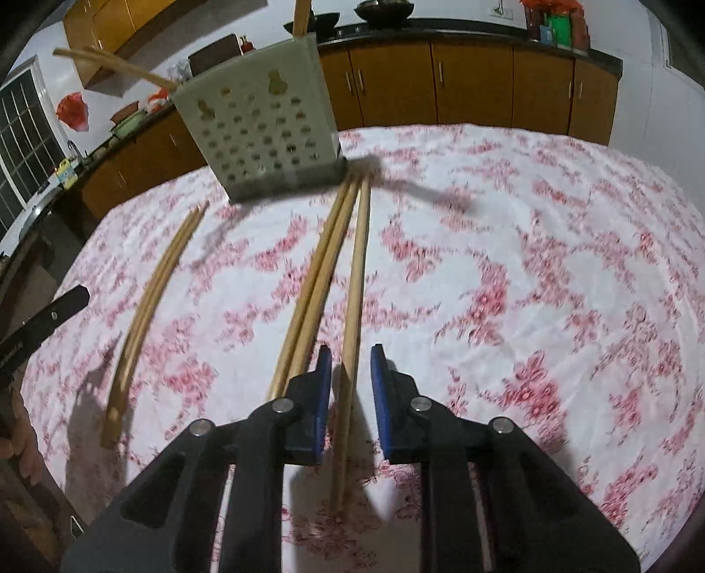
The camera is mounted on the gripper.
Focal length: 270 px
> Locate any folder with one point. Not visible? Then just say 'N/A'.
N/A
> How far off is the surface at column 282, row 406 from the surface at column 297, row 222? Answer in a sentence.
I'd say 17.1 cm.
